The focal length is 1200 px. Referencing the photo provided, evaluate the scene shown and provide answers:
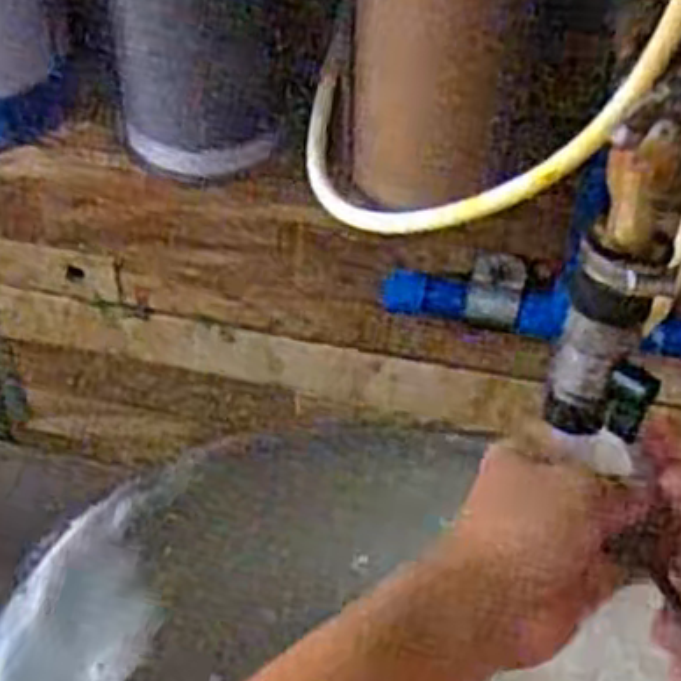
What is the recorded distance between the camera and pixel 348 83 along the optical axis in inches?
21.06

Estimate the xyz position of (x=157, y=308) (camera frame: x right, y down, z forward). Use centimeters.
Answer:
(-11.9, -2.2, 77.1)

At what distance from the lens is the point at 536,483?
428mm

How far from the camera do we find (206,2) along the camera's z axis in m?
0.52

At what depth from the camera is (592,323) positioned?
1.363 ft

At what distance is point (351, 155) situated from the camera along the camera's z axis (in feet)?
1.82

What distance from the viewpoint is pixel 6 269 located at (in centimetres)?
78.2

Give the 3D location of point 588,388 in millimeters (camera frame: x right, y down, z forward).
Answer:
(87, 16, 424)

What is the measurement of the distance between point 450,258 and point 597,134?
274 mm

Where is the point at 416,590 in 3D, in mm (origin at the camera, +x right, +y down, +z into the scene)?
(23, 76, 372)

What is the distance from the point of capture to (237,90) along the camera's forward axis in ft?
1.80

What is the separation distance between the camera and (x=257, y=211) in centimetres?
69.4

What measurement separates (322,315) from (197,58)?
0.723 ft

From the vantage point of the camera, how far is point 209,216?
0.70m
